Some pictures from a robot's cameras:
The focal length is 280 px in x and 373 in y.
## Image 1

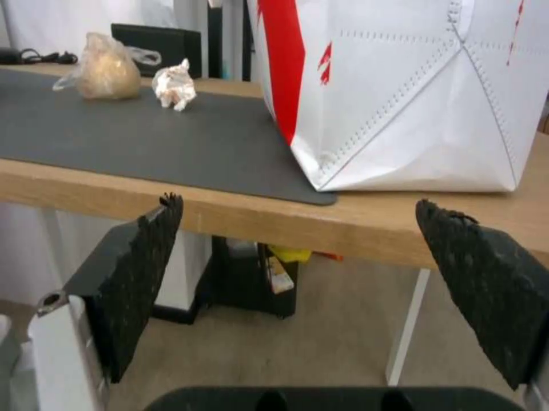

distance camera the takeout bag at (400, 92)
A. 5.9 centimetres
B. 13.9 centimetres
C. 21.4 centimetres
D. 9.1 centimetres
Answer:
C.
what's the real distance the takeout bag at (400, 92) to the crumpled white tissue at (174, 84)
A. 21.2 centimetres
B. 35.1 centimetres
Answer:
B.
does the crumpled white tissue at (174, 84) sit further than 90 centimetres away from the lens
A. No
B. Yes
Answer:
A.
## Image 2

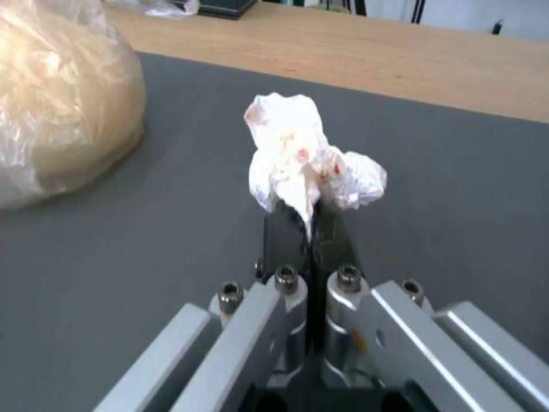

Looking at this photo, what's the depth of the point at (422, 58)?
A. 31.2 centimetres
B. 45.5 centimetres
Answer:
A.
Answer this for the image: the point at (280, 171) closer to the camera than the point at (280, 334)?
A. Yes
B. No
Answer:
B.
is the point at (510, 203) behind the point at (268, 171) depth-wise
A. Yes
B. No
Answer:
A.
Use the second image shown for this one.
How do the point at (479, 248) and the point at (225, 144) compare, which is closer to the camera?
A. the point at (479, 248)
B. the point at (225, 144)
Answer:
A.
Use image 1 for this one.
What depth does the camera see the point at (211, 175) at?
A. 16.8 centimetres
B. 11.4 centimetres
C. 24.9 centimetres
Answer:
C.
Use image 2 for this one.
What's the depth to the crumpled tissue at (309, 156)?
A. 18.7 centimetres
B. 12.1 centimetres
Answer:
B.
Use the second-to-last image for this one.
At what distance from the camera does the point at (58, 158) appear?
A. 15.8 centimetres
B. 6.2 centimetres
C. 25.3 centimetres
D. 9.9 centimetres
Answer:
C.
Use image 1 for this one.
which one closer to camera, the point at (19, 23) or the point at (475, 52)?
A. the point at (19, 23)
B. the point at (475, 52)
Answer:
B.
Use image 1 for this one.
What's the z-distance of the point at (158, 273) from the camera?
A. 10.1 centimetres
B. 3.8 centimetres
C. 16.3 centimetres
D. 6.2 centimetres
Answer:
A.
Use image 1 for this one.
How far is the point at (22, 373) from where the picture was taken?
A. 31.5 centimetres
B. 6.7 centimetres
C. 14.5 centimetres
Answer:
B.
